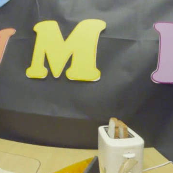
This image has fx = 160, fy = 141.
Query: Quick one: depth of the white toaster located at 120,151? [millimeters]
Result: 396 millimeters.
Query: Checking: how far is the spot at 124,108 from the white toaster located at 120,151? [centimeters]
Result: 26.1 centimeters.
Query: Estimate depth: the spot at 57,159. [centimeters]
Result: 58.2 centimeters.
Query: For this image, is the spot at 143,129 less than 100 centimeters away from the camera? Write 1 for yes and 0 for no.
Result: 1
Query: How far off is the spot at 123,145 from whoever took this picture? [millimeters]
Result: 400 millimeters.
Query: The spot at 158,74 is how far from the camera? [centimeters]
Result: 58.6 centimeters.
